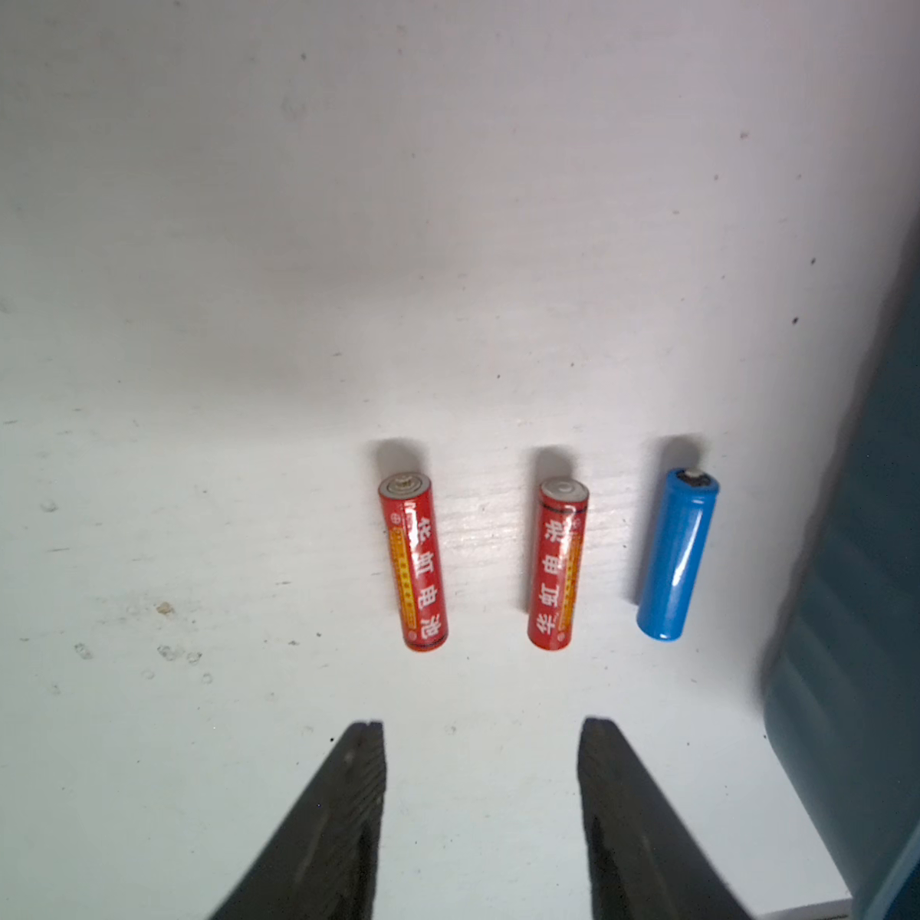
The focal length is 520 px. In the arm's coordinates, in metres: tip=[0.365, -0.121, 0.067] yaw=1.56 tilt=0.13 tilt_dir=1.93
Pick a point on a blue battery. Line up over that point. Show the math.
Blue battery: pixel (676, 554)
Going straight down, the gripper lands at: (463, 555)
Error right in the image ≈ 0.058 m
Error up in the image ≈ 0.004 m
Image right, in the arm's axes = (cos(yaw), sin(yaw)) = (cos(1.56), sin(1.56)) = (0.011, 1.000)
Image up, in the arm's axes = (-sin(yaw), cos(yaw)) = (-1.000, 0.011)
Move = error right × image right + error up × image up = 0.058 × (0.011, 1.000) + 0.004 × (-1.000, 0.011) = (-0.003, 0.058) m
Target = tip + move = (0.365, -0.121) + (-0.003, 0.058) = (0.362, -0.063) m
Distance to move = √((-0.003)² + 0.058²) = 0.058 m
Already lined up (within 0.02 m)? 0.058 ≥ 0.02, so no
